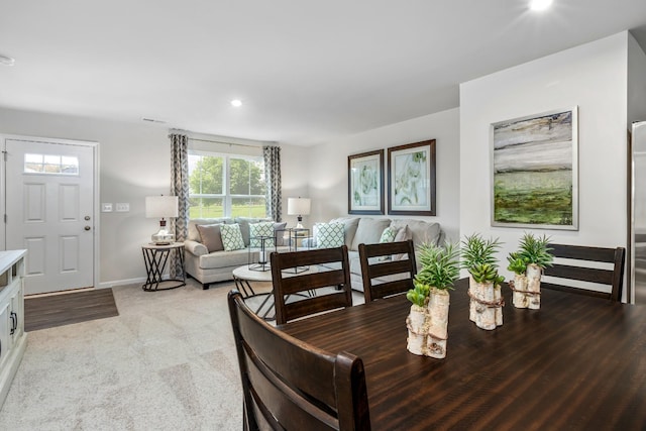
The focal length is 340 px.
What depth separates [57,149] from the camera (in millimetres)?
4598

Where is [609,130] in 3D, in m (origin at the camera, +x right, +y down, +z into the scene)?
(2.03, -0.60, 2.42)

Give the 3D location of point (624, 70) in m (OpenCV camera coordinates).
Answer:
(2.09, -1.01, 2.36)

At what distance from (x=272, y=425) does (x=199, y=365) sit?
2.02 metres

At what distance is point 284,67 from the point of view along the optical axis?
2973mm

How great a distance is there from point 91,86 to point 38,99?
3.15 ft

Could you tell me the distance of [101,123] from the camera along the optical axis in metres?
4.87

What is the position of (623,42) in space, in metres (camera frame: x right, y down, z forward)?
(2.09, -1.20, 2.37)

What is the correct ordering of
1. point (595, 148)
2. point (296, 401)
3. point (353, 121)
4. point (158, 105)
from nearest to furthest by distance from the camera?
point (296, 401) → point (595, 148) → point (158, 105) → point (353, 121)

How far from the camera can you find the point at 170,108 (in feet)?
13.8

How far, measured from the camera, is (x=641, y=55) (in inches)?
103

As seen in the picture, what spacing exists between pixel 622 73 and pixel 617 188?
80cm

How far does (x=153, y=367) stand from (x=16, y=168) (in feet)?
12.2

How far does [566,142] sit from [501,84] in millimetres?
797

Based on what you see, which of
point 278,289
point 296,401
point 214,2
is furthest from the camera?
point 214,2

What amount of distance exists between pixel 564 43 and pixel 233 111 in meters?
3.45

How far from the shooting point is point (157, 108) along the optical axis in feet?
13.8

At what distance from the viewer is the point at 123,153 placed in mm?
5039

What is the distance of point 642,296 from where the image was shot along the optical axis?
2152 millimetres

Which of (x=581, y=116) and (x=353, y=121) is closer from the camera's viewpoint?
(x=581, y=116)

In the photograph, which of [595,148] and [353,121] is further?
[353,121]

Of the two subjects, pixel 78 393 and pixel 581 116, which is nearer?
pixel 78 393

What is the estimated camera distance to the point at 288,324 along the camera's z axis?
125cm
